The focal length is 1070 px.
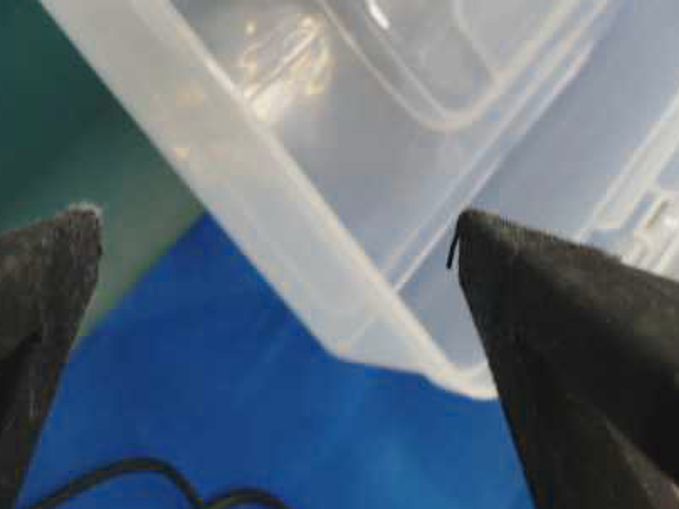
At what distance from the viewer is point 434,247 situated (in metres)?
0.383

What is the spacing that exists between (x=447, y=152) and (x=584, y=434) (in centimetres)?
26.5

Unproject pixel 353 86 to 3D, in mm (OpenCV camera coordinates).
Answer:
(5, -60, 382)

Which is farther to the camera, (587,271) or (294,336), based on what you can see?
(294,336)

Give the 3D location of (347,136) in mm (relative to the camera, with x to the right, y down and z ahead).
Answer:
(3, -42, 379)

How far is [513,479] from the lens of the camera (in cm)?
35.6

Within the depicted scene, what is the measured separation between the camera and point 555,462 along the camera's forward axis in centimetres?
13.3

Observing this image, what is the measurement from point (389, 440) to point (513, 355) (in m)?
0.218

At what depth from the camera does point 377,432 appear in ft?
1.172

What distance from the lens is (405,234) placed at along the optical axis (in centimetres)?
38.3

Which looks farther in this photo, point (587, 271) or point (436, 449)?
point (436, 449)

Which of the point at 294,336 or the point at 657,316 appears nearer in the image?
the point at 657,316

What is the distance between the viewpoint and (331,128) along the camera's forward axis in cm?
37.7

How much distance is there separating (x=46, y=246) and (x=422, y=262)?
251 mm

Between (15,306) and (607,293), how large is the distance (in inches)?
2.73

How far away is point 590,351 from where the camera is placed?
0.114m

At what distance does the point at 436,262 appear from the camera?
0.379 meters

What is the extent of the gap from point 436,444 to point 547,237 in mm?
220

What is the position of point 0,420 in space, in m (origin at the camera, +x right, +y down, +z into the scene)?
(-0.042, 0.021, 0.133)

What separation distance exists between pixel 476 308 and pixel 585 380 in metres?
0.043

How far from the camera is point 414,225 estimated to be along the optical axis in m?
0.384
